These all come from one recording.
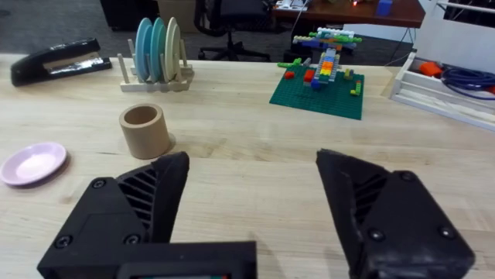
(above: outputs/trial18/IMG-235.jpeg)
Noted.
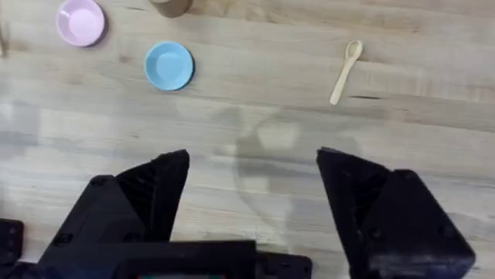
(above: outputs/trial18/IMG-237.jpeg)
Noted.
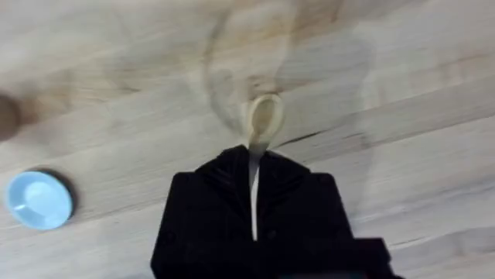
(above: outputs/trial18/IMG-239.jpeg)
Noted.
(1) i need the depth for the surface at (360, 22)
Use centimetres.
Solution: 29.3 cm.
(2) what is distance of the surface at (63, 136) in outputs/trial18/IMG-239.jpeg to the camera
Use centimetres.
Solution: 33.5 cm.
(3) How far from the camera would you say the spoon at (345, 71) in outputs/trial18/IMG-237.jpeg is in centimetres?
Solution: 46.1 cm.
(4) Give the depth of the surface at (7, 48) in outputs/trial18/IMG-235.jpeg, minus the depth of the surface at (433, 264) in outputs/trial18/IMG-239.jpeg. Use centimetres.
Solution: 233.6 cm.
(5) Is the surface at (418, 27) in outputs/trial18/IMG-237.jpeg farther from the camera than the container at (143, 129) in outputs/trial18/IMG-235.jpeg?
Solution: Yes.
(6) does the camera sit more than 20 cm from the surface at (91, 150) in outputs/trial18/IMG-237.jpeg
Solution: Yes.
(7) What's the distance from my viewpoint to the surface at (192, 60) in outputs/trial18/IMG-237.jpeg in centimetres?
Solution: 46.5 cm.
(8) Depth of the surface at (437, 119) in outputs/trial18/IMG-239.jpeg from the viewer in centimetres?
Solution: 32.1 cm.
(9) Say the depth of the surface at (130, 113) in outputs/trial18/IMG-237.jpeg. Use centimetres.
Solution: 47.4 cm.
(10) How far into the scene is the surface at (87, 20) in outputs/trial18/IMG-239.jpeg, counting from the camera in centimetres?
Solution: 29.6 cm.
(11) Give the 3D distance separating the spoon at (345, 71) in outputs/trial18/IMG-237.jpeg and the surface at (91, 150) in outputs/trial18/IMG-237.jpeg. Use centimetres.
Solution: 44.2 cm.
